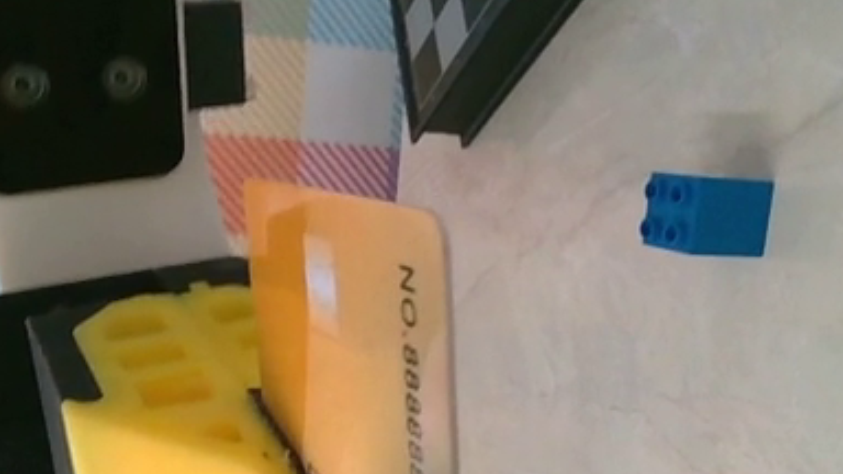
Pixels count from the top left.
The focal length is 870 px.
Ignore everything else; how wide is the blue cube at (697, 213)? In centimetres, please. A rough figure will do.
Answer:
For the blue cube at (697, 213), the width is 3 cm.
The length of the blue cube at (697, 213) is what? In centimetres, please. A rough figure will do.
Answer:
The object referred to as the blue cube at (697, 213) is roughly 5 cm long.
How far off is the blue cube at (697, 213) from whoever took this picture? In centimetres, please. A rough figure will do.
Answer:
The distance from the camera to the blue cube at (697, 213) comes out to 34 cm.
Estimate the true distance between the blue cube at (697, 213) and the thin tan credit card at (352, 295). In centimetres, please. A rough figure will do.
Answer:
The distance of the blue cube at (697, 213) from the thin tan credit card at (352, 295) is about 29 cm.
